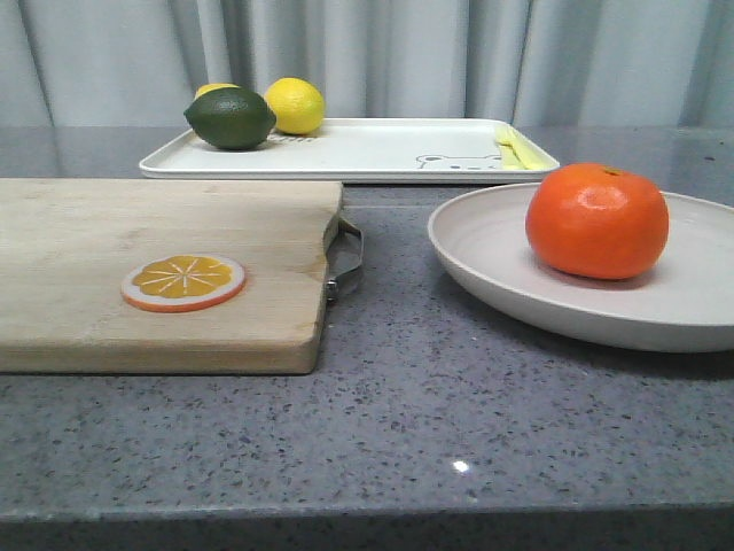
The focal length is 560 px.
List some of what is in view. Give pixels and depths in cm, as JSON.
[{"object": "orange mandarin", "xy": [588, 219], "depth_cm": 28.0}, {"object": "green lime", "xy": [228, 118], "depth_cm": 57.3}, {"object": "grey curtain", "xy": [64, 63], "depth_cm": 73.8}]
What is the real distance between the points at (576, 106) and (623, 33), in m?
0.107
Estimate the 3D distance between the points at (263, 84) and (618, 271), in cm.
59.3
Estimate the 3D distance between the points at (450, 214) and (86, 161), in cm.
62.9
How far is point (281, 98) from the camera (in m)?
0.651
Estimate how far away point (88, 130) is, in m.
0.759
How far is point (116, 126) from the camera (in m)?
0.760
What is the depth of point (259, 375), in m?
0.231
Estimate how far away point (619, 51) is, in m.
0.776
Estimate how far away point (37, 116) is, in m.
0.738
